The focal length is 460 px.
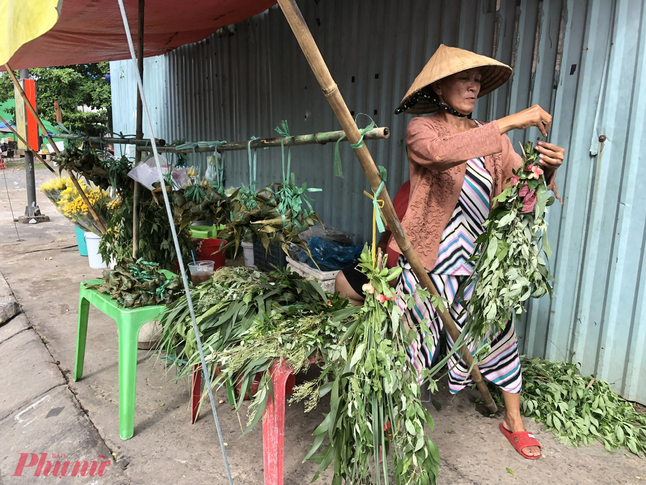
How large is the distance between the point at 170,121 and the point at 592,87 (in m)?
5.81

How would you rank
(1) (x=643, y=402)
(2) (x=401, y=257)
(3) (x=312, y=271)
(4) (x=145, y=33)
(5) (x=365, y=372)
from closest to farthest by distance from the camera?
(5) (x=365, y=372), (2) (x=401, y=257), (1) (x=643, y=402), (3) (x=312, y=271), (4) (x=145, y=33)

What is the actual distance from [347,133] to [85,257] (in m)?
5.27

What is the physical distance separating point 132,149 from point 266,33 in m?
2.14

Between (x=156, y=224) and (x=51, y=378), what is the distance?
3.91 ft

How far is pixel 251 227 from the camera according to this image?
1.76 meters

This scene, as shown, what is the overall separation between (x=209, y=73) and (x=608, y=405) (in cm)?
518

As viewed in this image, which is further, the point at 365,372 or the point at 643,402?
the point at 643,402

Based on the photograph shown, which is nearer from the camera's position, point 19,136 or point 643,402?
point 643,402

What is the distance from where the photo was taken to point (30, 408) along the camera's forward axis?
2.54m

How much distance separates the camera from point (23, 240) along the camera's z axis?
21.3 ft

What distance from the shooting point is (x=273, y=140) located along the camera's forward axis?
1.70 metres

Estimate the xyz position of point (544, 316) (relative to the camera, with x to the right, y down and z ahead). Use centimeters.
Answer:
(124, 41, 259)

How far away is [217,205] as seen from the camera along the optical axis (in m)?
1.98

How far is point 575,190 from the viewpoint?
2.39m

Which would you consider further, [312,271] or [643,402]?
[312,271]

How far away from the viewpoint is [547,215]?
2529mm

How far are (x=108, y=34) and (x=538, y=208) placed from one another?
3.22 meters

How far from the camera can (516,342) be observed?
6.82 ft

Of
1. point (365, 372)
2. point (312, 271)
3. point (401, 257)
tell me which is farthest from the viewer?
point (312, 271)

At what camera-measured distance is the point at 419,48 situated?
10.0 ft

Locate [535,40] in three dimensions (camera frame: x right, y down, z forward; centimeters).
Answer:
(112, -107, 243)

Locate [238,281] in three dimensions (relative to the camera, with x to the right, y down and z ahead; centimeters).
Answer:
(-40, 18, 220)
